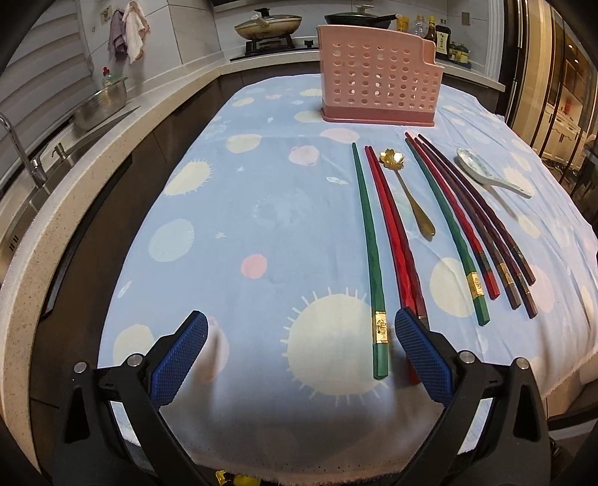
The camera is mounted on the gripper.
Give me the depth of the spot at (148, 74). 59.8 cm
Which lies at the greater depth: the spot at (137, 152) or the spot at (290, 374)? the spot at (137, 152)
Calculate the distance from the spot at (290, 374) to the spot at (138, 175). 41.5 cm
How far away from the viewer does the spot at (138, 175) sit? 33.4 cm
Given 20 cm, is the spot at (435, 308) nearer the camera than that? yes
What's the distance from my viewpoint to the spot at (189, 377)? 11.3 cm
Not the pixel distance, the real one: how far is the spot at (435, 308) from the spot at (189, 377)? 16.3 cm
